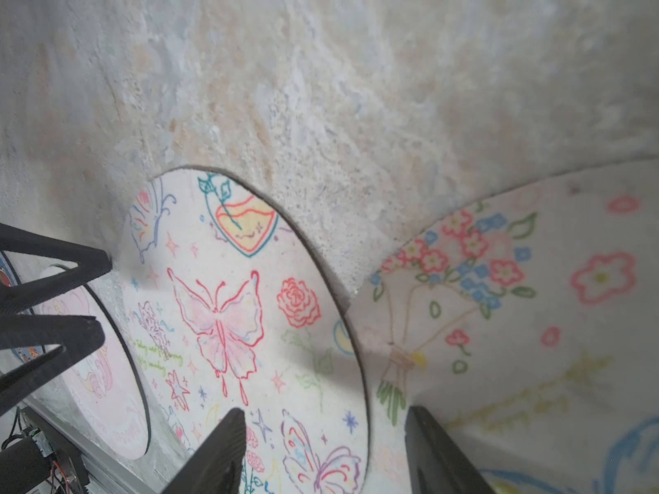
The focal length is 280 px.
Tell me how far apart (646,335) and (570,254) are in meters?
0.02

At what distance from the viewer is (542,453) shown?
0.08 m

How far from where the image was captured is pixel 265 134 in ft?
0.33

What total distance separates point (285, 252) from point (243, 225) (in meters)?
0.02

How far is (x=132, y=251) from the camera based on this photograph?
6.44 inches

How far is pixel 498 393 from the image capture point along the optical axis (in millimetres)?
80

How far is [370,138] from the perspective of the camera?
0.08m

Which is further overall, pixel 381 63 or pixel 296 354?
pixel 296 354

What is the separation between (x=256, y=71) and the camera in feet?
0.31

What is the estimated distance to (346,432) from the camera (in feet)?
0.37

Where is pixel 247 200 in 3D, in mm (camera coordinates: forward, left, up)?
(110, 33, 17)

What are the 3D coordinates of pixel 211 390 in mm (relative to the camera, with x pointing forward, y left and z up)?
(156, 68, -77)

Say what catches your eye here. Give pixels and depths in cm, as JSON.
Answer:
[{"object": "flower coaster", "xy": [541, 299], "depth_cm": 7.0}, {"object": "butterfly coaster", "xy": [232, 320], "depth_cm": 13.2}]

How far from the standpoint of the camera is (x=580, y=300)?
66 mm

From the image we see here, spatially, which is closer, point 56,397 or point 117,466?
point 117,466

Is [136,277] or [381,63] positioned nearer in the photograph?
[381,63]

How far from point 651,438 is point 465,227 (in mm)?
63

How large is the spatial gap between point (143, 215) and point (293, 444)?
0.442 ft
